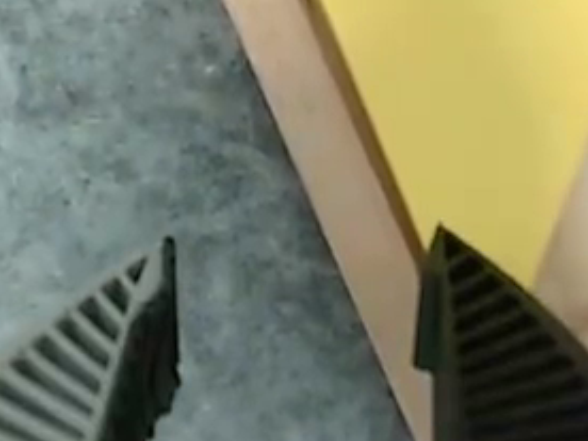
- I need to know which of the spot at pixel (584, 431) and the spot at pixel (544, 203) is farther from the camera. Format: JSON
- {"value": "spot at pixel (544, 203)"}
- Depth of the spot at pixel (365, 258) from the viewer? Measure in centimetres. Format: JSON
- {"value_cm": 13.6}
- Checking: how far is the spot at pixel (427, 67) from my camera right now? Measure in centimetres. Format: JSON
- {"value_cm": 13.2}
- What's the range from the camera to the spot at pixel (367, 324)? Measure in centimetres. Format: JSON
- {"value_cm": 13.7}
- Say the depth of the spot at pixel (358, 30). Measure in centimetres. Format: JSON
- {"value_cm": 13.2}
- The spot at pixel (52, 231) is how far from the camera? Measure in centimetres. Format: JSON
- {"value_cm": 13.9}
